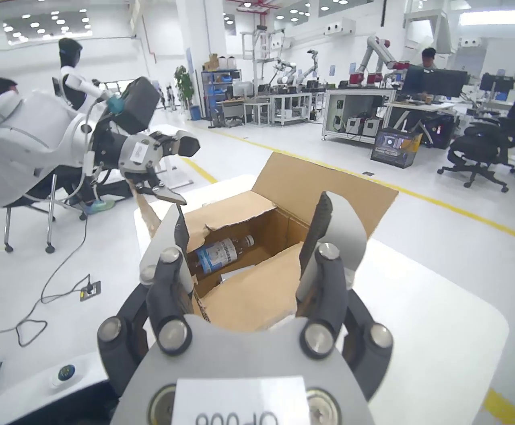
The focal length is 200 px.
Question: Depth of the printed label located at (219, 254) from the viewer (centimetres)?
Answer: I'd estimate 47.4 centimetres.

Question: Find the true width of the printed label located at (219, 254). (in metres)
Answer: 0.060 metres wide.

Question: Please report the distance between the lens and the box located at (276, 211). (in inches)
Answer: About 17.6 inches.

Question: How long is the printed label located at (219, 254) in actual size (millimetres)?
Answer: It measures roughly 89 millimetres.

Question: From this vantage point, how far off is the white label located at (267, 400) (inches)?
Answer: Around 1.8 inches.

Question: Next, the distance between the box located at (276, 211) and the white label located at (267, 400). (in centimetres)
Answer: roughly 40.7 centimetres

